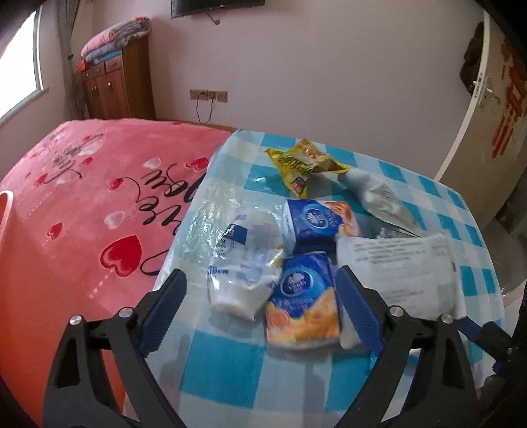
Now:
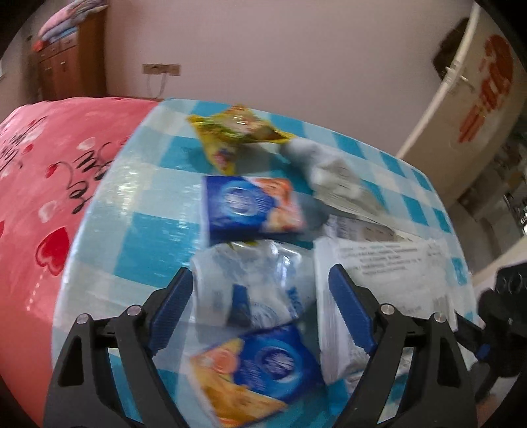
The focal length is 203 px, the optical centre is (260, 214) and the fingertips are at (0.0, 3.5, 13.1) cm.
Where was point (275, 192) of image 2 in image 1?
[340, 212]
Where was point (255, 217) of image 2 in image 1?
[328, 229]
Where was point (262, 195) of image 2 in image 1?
[332, 214]
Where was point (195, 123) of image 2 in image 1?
[275, 155]
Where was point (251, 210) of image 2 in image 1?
[326, 225]
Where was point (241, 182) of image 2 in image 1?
[316, 204]
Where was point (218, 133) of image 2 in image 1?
[294, 165]
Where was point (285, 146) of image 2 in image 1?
[344, 175]
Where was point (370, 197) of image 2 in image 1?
[407, 213]
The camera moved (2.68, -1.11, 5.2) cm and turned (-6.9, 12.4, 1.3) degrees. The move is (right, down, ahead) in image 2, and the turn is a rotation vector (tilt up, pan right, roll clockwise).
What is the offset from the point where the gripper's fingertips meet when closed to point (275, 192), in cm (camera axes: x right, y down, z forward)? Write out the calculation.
In image 1: (340, 212)
Lens distortion: too large to triangulate
Depth by eye ≈ 15.5 cm
Right of the camera = (x - centre x) × depth / focal length = (275 - 260) × 15.5 / 203 = 1.1 cm
Down from the camera = (y - centre y) × depth / focal length = (192 - 214) × 15.5 / 203 = -1.7 cm
From the fingertips = (right, down, depth) - fingertips = (1.1, -1.7, 15.5) - (0.0, 3.5, 13.1) = (1.1, -5.2, 2.4) cm
If I closed now, would that point be between the fingertips? no
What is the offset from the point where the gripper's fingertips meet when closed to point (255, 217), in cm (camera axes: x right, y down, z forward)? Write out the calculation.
In image 1: (328, 229)
Lens distortion: too large to triangulate
Depth by eye ≈ 13.7 cm
Right of the camera = (x - centre x) × depth / focal length = (255 - 260) × 13.7 / 203 = -0.3 cm
Down from the camera = (y - centre y) × depth / focal length = (217 - 214) × 13.7 / 203 = 0.2 cm
From the fingertips = (right, down, depth) - fingertips = (-0.3, 0.2, 13.7) - (0.0, 3.5, 13.1) = (-0.3, -3.3, 0.6) cm
If I closed now, would that point be between the fingertips? no
